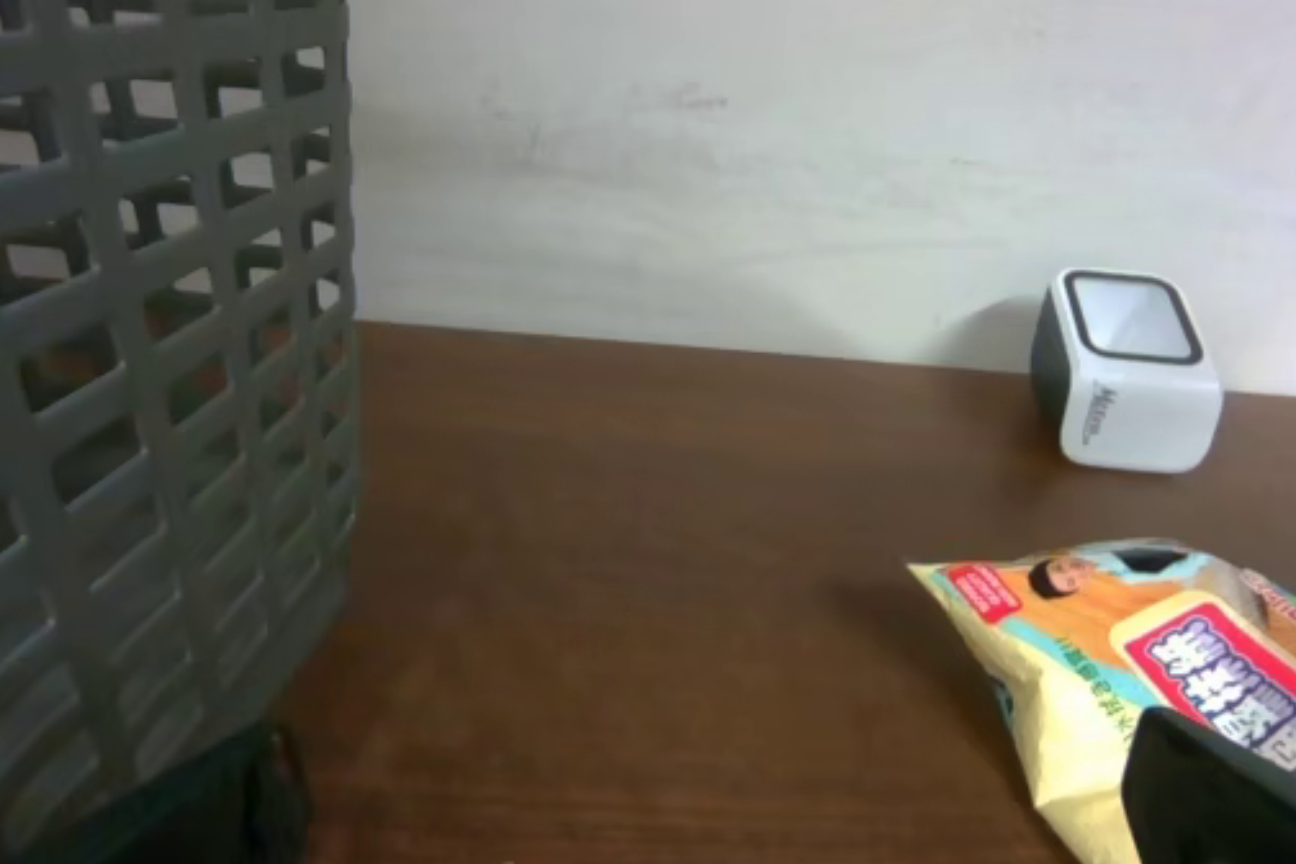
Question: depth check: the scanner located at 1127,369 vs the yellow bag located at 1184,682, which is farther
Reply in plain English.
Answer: The scanner is the more distant one.

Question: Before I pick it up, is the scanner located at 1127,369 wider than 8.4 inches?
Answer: no

